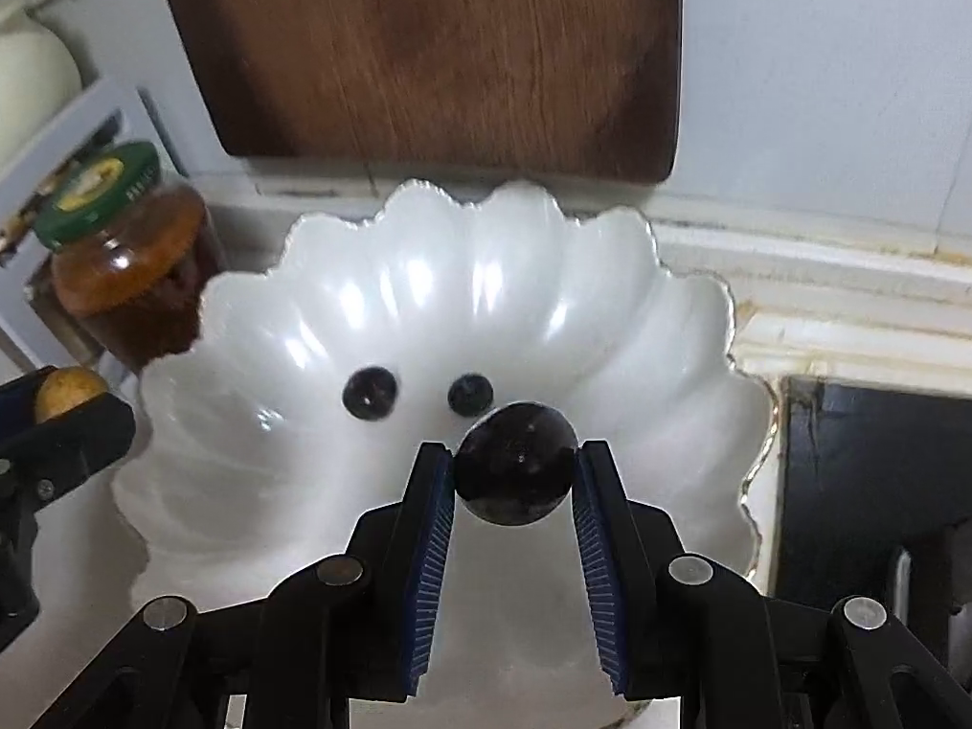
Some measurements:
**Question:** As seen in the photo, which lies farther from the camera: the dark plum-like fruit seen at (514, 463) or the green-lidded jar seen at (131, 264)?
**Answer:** The green-lidded jar lies farther out.

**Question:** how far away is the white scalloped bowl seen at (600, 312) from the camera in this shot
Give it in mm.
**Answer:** Roughly 299mm.

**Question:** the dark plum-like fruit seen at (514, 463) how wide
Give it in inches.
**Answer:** 1.1in wide.

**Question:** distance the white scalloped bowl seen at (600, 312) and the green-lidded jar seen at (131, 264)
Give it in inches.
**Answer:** 9.5in

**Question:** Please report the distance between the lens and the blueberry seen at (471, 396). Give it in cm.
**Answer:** Around 28.5cm.

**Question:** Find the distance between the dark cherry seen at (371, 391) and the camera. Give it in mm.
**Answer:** I'd estimate 283mm.

